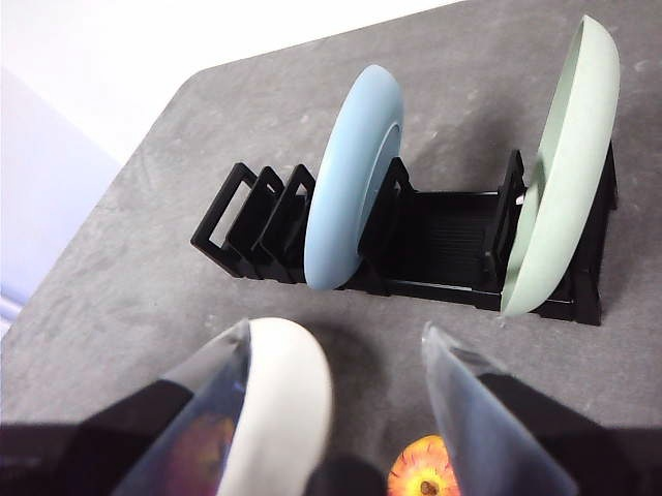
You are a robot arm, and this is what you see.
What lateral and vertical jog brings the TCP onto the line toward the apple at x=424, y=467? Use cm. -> 5.3 centimeters right / 15.9 centimeters down
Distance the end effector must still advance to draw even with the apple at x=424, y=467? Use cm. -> 10.4 centimeters
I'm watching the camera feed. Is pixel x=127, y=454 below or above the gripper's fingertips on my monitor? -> below
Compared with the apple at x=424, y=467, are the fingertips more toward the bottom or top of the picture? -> top
